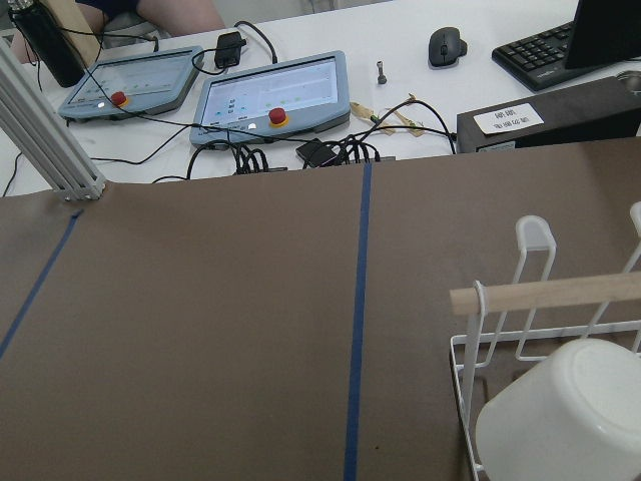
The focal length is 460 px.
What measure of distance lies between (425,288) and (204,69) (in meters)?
0.825

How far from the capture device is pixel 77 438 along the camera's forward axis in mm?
424

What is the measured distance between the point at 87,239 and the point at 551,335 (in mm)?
547

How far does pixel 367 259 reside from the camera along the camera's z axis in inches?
19.29

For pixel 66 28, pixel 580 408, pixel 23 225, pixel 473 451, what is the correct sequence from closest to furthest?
pixel 580 408, pixel 473 451, pixel 23 225, pixel 66 28

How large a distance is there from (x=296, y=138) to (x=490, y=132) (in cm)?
33.0

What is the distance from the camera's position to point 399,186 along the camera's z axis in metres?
0.549

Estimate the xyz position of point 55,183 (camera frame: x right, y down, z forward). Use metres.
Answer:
(-0.361, -0.075, 0.628)

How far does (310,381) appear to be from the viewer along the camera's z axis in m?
0.414

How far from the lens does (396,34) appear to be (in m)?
0.986

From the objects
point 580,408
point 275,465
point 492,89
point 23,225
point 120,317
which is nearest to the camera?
point 580,408

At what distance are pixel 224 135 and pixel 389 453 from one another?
0.623m

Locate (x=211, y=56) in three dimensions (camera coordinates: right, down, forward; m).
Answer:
(-0.256, -0.425, 1.080)

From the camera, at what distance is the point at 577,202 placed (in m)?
0.482

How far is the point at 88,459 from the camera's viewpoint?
1.341 ft

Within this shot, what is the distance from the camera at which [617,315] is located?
39.7 cm

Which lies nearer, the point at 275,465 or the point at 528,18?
the point at 275,465

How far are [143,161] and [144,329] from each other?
0.480m

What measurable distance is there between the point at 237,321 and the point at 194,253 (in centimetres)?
11.9

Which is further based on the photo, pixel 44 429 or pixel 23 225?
pixel 23 225

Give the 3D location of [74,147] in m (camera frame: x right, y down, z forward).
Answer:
(-0.319, -0.118, 0.597)

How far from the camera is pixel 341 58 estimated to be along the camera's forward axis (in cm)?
90.3

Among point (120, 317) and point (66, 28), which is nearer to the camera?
point (120, 317)
